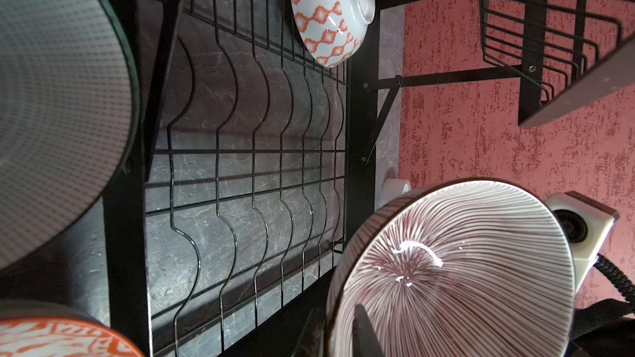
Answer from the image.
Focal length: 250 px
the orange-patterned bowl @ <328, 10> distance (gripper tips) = 25.9 centimetres
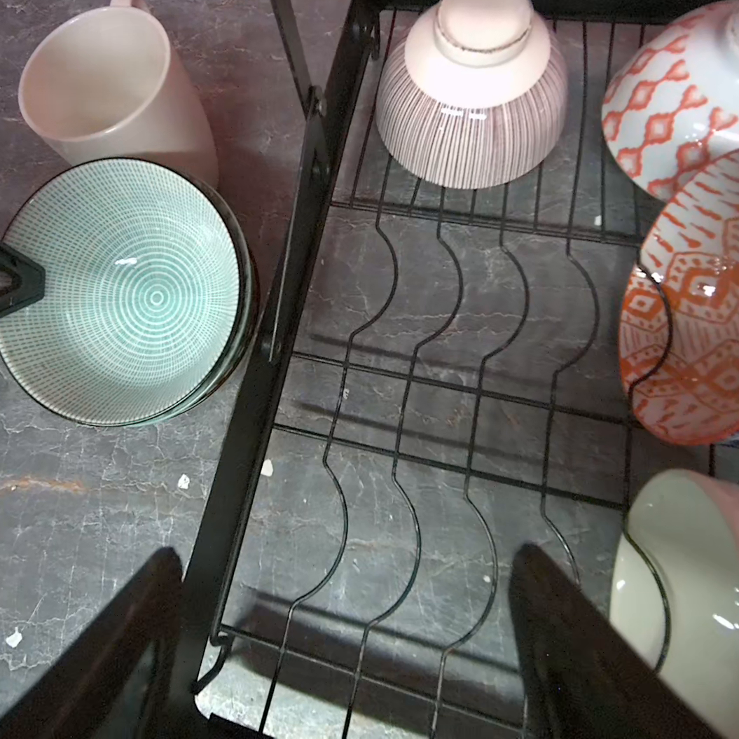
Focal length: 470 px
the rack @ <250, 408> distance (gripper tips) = 13.4 centimetres
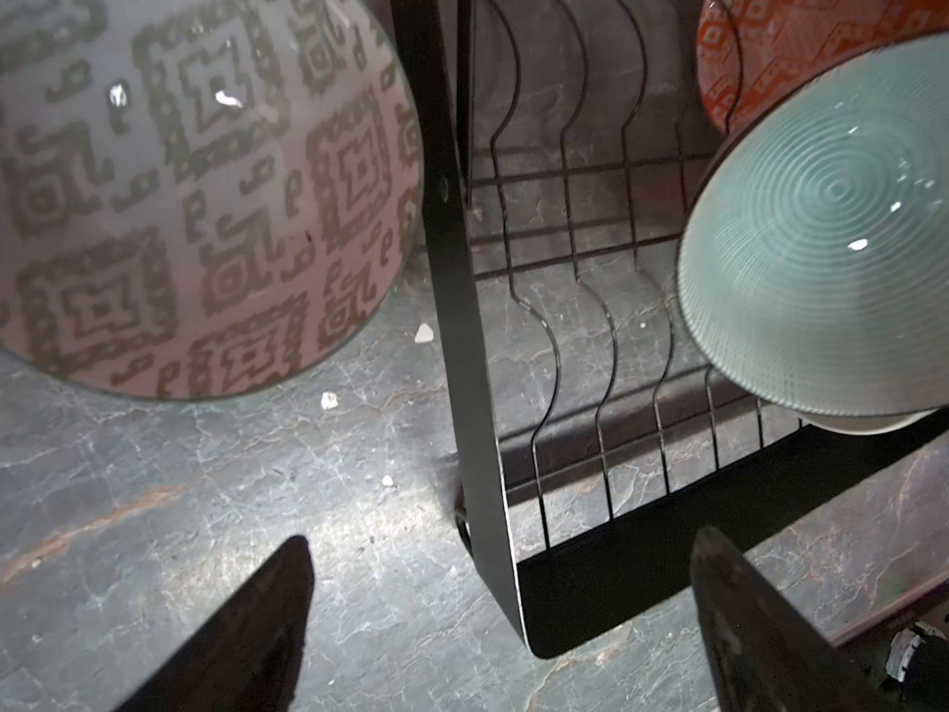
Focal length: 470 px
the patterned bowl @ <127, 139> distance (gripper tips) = 15.9 centimetres
